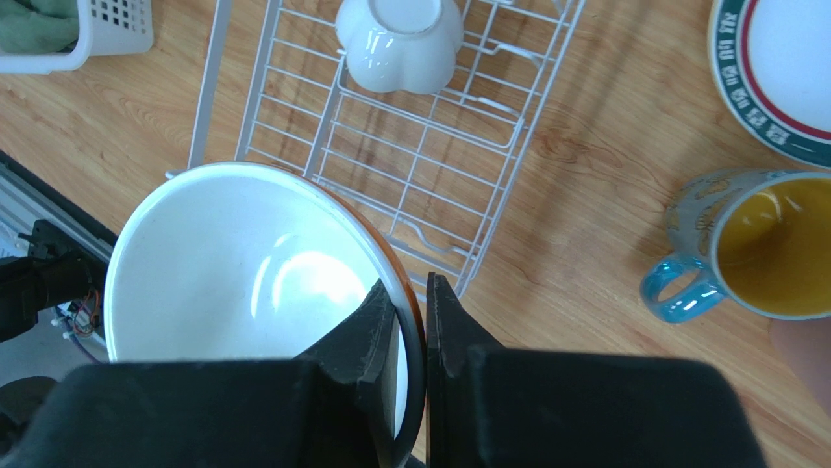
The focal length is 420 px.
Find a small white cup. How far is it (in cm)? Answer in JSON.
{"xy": [399, 36], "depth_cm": 28.2}
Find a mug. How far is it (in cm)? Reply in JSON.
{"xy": [748, 215], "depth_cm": 33.0}
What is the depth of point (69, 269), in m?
0.547
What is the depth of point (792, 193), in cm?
29.9
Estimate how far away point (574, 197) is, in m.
0.374
